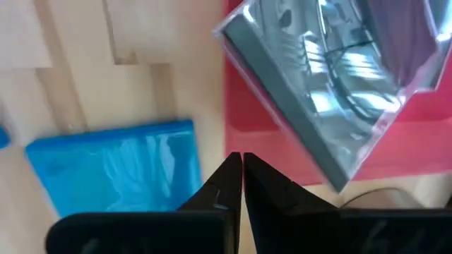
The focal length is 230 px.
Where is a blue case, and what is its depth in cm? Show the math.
Pixel: (124, 169)
Edge pixels: (42, 183), (198, 162)
Size in pixels = √((198 - 42)² + (183 - 162)²) = 157 px
Physical size ≈ 14.5 cm
Distance = focal length × physical size / size in pixels = 230 × 14.5 / 157 = 21.2 cm
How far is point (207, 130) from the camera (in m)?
0.219
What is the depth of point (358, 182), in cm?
26.1
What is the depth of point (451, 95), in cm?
22.6
